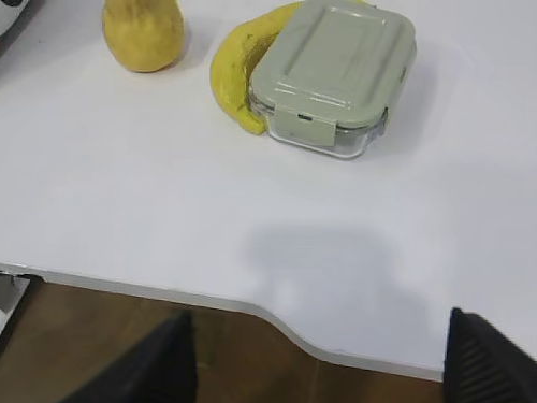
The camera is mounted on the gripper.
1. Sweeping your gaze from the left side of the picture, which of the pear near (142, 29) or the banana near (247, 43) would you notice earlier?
the pear
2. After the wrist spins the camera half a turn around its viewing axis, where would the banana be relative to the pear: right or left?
left
